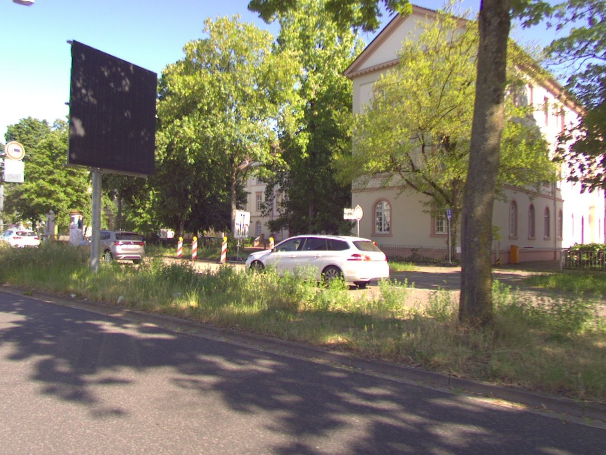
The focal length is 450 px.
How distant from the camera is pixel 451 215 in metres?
23.7

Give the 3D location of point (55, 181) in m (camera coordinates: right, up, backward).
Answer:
(-26.46, 4.77, -45.14)

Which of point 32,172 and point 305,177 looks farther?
point 32,172

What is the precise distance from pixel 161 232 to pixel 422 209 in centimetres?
2700

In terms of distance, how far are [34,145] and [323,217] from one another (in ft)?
140

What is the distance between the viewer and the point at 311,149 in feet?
107

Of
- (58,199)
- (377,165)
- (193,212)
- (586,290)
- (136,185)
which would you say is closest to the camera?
(586,290)

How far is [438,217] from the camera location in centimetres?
2487

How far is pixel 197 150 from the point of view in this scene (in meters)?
27.4

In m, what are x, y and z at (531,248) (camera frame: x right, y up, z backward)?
(14.94, -1.32, -31.64)

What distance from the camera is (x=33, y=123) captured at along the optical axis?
55.5 m

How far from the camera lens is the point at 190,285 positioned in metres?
8.78

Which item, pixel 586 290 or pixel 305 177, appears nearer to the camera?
pixel 586 290

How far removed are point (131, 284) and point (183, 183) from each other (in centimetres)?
2308

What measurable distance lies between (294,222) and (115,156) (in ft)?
91.2

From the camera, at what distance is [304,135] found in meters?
31.7

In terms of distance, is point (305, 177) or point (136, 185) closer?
point (305, 177)

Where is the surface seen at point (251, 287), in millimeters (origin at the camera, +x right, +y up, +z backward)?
(-991, -1105, -8512)

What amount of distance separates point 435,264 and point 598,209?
29396mm

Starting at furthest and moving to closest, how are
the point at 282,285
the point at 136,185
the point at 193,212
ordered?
the point at 193,212, the point at 136,185, the point at 282,285

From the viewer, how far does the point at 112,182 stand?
32.3m

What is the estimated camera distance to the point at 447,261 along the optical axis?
24.0 metres

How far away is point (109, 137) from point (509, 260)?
25211 mm
